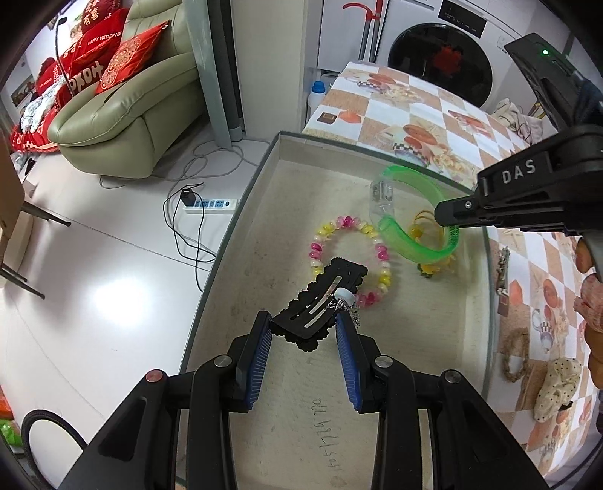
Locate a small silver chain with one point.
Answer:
[352, 310]

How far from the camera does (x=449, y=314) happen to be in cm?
16.7

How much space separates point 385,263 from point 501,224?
3.84 inches

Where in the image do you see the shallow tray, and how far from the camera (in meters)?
(271, 151), 0.185 meters

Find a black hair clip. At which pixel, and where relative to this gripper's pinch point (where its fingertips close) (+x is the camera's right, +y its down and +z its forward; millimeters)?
(320, 307), offset (9, -8, -8)

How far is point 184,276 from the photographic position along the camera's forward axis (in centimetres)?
75.0

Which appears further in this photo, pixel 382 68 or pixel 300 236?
pixel 382 68

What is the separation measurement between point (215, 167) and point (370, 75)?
31.91 inches

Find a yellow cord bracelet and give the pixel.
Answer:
(428,241)

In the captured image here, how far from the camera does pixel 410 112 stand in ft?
0.944

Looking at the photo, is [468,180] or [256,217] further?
[468,180]

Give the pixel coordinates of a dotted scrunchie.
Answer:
[554, 388]

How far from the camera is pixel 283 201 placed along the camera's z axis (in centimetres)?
20.0

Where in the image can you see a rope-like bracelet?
[514, 354]

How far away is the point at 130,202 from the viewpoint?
2.794ft

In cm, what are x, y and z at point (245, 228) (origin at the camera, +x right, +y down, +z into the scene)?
(-4.6, -2.3, 17.6)

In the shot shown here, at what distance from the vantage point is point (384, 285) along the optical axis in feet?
0.545

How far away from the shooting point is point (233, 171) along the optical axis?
935 mm

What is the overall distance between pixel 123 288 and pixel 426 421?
3.274 ft

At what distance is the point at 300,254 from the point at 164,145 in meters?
0.898

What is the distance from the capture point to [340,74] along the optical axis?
324 mm

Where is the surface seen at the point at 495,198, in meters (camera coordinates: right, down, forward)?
(0.101, -0.031, 0.089)

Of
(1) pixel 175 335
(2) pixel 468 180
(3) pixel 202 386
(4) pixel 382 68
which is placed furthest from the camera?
(1) pixel 175 335
